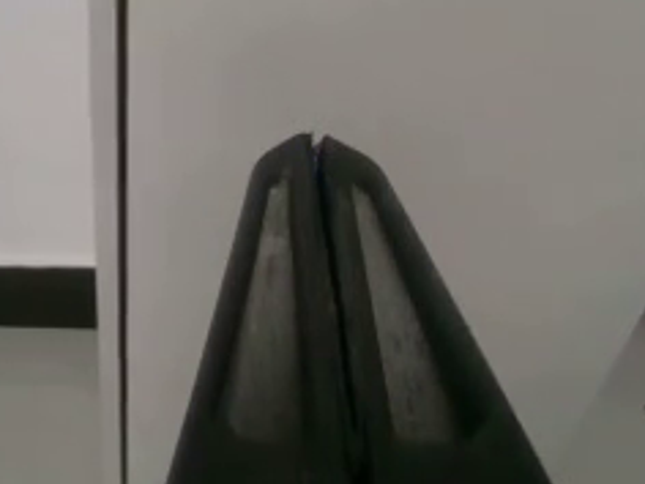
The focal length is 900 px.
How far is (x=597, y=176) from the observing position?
0.349m

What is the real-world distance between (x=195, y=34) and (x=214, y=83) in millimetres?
20

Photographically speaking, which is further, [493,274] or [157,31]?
[493,274]

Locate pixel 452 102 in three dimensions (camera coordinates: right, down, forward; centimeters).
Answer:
(4.4, -4.9, 31.4)

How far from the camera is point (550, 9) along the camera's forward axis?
294 millimetres

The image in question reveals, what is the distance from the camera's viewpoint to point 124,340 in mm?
373

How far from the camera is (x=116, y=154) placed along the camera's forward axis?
0.303 m

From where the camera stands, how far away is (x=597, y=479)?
586 mm

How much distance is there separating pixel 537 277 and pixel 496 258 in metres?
0.024

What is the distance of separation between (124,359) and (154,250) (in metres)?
0.068

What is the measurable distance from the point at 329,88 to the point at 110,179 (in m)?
0.082

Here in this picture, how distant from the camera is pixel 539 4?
0.292 meters

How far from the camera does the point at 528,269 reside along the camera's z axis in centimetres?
38.2

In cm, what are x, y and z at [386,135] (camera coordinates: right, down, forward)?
(2.2, -3.8, 31.8)

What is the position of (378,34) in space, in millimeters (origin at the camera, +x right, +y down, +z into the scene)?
(17, -67, 289)

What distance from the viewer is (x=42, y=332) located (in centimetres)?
74.8

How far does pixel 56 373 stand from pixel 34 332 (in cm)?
4.7

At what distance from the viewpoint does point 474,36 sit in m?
0.296

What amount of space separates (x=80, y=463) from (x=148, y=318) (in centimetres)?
35.8
